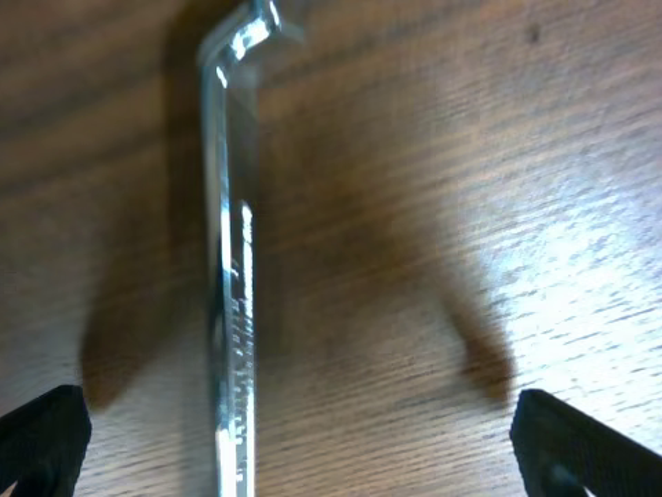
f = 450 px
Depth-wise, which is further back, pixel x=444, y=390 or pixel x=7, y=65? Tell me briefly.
As for pixel x=444, y=390 and pixel x=7, y=65, the farther away is pixel x=444, y=390.
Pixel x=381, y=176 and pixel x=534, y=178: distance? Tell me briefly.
The direct distance between pixel x=381, y=176 and pixel x=534, y=178 works out to 2.9 centimetres.
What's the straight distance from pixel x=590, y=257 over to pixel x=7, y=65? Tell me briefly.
The distance from pixel x=590, y=257 to pixel x=7, y=65 is 11.6 centimetres.
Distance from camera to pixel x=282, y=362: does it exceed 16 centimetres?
nope
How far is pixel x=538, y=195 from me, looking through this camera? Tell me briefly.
Pixel x=538, y=195 sits 8.9 centimetres from the camera.
